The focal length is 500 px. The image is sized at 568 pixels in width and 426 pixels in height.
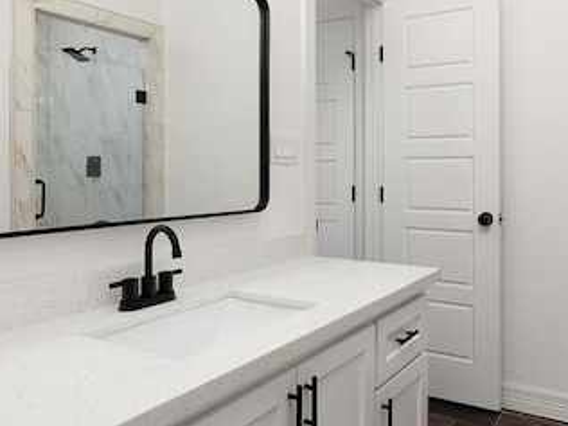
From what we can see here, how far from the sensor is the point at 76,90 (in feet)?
4.56

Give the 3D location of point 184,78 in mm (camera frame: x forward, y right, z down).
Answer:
(1638, -294, -428)

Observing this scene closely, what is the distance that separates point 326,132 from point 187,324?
213cm

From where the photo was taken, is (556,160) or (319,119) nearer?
(556,160)

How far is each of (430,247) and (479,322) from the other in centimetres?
45

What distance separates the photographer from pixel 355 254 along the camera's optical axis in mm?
3226

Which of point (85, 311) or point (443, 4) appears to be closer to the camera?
point (85, 311)

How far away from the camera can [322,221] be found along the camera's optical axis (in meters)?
3.41

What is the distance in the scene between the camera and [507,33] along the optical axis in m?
2.32

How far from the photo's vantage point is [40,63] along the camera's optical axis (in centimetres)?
132

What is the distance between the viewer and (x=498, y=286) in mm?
2337

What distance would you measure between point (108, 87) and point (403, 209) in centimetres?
164

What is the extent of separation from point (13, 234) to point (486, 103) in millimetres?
1961

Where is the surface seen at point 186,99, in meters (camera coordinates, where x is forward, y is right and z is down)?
(1.65, -0.29, -0.36)

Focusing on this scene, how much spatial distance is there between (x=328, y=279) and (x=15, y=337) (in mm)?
820

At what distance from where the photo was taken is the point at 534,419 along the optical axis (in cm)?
232

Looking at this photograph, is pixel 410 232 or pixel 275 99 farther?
pixel 410 232

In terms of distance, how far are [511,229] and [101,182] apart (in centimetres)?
189

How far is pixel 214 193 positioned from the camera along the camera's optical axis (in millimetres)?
1735

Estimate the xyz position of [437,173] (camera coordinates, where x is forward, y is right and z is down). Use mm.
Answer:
(2491, 808, -207)

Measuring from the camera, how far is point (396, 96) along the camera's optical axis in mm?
2609

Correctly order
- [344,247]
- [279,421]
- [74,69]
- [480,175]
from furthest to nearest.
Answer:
[344,247], [480,175], [74,69], [279,421]

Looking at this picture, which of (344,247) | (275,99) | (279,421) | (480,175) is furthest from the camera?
(344,247)
